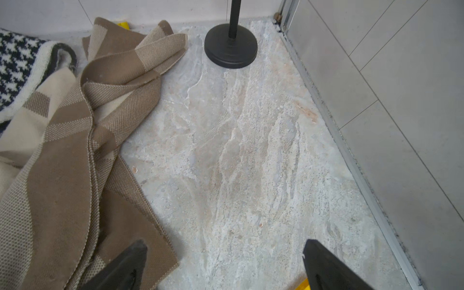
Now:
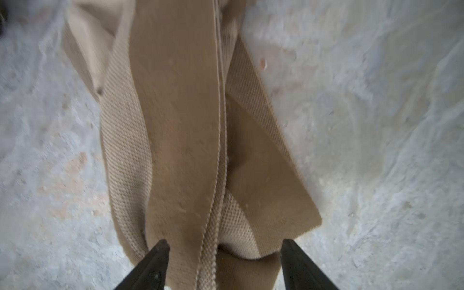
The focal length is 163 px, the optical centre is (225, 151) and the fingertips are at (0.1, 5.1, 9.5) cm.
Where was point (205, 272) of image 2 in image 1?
out of view
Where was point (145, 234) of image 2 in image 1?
out of view
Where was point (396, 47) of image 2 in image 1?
[200, 153]
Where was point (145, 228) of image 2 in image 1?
out of view
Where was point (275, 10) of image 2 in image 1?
[140, 144]
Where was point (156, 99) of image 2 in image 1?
[44, 203]
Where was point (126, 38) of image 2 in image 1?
[28, 169]
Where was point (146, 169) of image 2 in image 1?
[24, 257]
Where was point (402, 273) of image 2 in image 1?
[245, 284]
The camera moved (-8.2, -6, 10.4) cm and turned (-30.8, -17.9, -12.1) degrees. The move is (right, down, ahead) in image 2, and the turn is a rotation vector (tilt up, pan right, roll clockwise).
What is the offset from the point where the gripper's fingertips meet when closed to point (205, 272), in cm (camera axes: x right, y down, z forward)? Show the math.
Match in image 1: out of view, so can't triangulate
Depth ~ 11.0 cm
Right of the camera ~ -1.4 cm
Down from the camera ~ 7.6 cm
From the fingertips = (right, down, depth) - fingertips = (-1.4, 7.6, 11.0) - (0.1, 5.1, 9.5) = (-1.5, 2.5, 1.5) cm
Between the fingers? no
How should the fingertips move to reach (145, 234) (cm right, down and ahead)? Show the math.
Match in image 1: out of view, so can't triangulate
Depth ~ 13.2 cm
Right of the camera ~ -6.5 cm
Down from the camera ~ 6.2 cm
From the fingertips = (right, down, depth) - fingertips = (-6.5, 6.2, 13.2) - (0.1, 5.1, 9.5) = (-6.6, 1.1, 3.7) cm
Between the fingers? no
